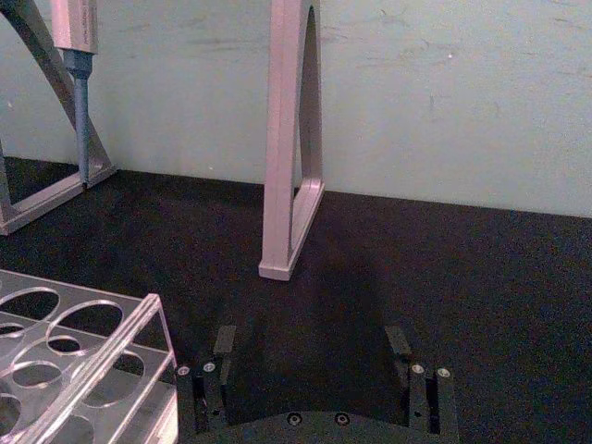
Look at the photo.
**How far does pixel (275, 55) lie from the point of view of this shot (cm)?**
24.2 centimeters

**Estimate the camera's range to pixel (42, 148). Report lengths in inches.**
20.2 inches

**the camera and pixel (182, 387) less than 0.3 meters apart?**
yep

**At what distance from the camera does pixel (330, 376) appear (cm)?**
21.6 centimeters

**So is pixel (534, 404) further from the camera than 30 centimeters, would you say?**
nope

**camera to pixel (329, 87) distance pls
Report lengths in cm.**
37.9 centimeters

